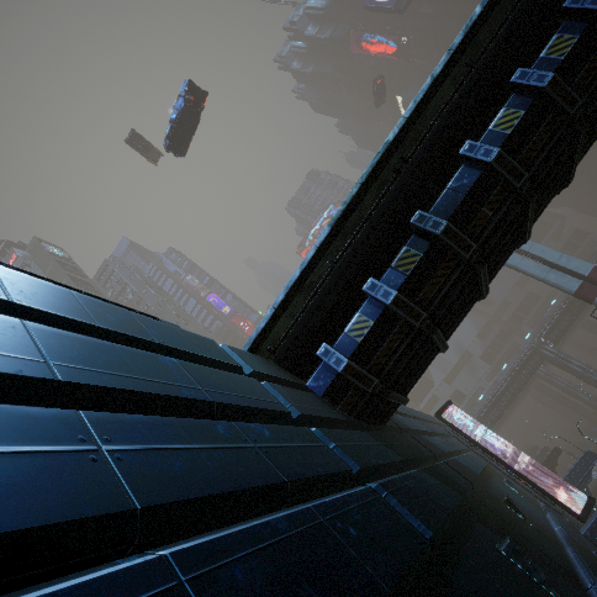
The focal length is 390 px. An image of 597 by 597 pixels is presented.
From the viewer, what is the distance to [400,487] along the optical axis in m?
4.83

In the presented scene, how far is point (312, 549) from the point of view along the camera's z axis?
7.57 feet

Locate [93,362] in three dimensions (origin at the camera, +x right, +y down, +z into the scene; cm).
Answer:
(-144, 45, 262)

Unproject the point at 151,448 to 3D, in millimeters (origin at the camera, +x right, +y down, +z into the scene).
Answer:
(-845, 860, 2147)

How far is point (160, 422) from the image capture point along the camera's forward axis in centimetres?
248

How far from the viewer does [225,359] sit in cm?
502

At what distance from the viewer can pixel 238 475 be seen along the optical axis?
8.29 ft

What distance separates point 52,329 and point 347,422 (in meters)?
4.97

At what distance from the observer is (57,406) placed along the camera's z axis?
2.13 m

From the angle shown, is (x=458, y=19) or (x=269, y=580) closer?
(x=269, y=580)

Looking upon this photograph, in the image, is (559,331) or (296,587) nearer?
(296,587)

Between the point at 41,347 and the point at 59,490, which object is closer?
the point at 59,490

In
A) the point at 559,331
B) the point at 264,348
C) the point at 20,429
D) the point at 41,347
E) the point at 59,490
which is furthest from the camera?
the point at 559,331

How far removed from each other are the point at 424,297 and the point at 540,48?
15.1ft

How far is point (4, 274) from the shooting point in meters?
2.97

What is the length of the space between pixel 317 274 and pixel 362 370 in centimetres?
191

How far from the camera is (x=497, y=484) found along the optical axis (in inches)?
577

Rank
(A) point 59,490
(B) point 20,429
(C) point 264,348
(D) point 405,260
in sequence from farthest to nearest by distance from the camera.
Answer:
(C) point 264,348 → (D) point 405,260 → (B) point 20,429 → (A) point 59,490

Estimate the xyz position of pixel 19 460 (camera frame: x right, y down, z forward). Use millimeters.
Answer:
(-1129, 657, 1464)

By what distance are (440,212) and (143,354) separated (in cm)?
529

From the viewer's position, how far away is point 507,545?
6.11 m

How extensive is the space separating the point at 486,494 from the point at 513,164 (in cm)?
840

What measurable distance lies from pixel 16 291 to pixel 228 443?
200 cm
